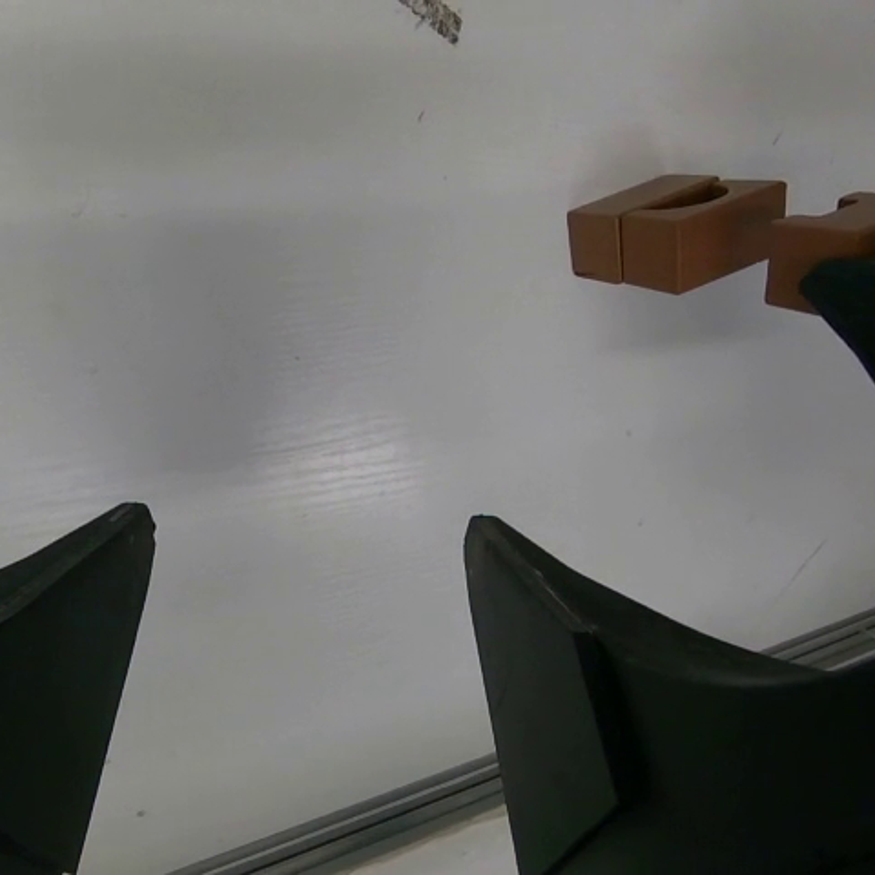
Is the gripper going to be short of the notched reddish-brown wooden block at pixel (x=870, y=226) even after moving 5 cm in the direction it points? Write 1 for yes and 0 for no. 1
Looking at the image, is the notched reddish-brown wooden block at pixel (x=870, y=226) situated on the gripper's left or right? right
